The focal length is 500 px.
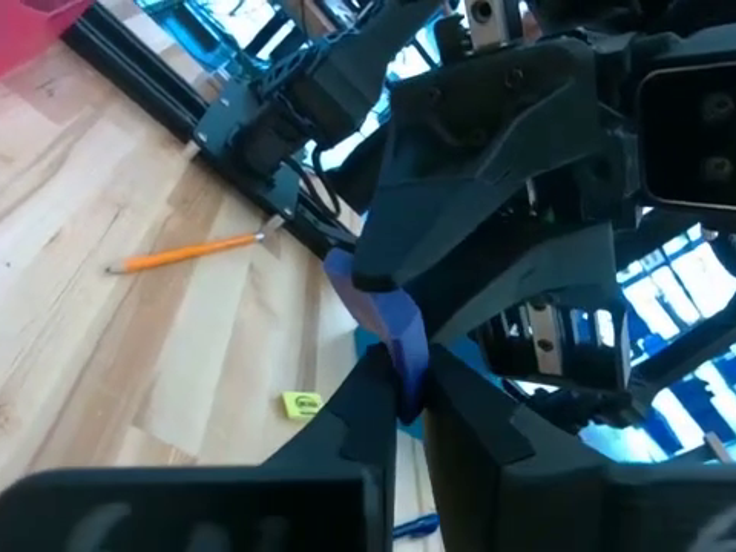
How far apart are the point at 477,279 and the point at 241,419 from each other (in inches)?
9.78

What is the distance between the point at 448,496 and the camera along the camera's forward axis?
0.078 meters

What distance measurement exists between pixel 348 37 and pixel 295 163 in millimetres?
175

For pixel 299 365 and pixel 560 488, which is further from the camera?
pixel 299 365

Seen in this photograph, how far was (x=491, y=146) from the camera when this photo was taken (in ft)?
0.384

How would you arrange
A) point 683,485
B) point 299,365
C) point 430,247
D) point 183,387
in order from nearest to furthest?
point 683,485 < point 430,247 < point 183,387 < point 299,365

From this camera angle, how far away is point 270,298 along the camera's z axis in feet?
1.425

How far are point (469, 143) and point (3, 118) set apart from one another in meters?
0.326

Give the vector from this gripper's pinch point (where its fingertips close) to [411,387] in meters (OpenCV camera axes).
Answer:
(0.000, 0.000, -0.019)

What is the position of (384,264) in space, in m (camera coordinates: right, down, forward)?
(0.003, -0.002, 0.101)

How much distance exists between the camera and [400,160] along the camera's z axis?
131mm

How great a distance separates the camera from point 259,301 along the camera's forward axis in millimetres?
419

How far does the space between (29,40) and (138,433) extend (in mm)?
270

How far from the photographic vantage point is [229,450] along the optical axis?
30.2cm

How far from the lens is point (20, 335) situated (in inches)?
9.56

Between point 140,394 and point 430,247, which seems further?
point 140,394

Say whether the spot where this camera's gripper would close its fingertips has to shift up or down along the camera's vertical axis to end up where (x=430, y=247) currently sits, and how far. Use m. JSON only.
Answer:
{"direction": "up", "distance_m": 0.026}

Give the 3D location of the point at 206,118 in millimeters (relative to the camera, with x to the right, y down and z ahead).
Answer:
(-159, -154, 485)

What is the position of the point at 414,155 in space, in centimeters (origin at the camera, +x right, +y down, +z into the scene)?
(1.2, -3.2, 13.2)

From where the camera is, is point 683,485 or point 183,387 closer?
point 683,485

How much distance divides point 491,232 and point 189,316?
0.853 ft

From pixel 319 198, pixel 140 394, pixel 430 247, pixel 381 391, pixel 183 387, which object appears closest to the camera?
pixel 381 391

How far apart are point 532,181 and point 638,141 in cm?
3.3

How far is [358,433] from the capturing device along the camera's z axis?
0.215ft

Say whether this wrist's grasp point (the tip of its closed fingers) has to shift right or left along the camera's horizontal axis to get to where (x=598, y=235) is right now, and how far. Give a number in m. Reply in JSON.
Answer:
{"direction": "right", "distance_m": 0.059}

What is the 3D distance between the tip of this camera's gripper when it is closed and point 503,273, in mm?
36

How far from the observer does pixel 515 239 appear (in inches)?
5.37
